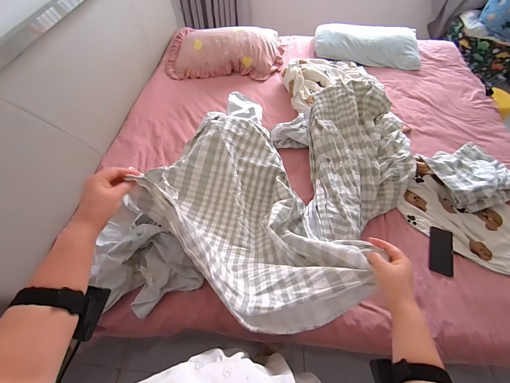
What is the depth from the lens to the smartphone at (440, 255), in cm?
88.2
